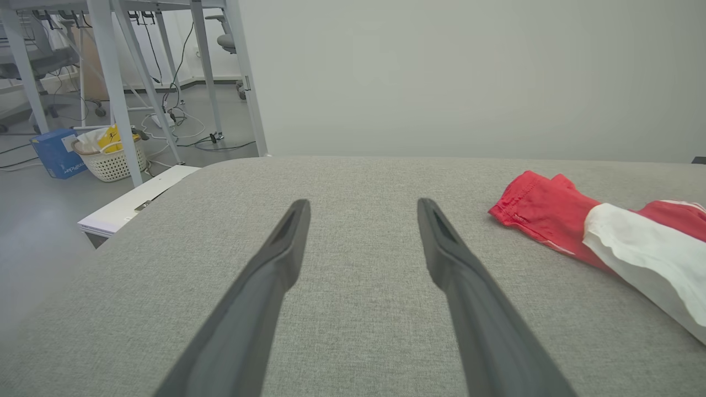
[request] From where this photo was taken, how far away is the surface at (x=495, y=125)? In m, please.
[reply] Estimated at 0.654 m.
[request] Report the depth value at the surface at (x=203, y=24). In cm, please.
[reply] Estimated at 127.3 cm.
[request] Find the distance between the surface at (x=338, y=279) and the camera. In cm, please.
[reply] 24.5 cm, roughly.
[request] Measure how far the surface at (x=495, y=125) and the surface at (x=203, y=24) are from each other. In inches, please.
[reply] Best guess: 54.9 in.
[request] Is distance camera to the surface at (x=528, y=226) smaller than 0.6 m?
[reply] Yep
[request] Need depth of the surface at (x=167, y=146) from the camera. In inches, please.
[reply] About 58.6 in from the camera.
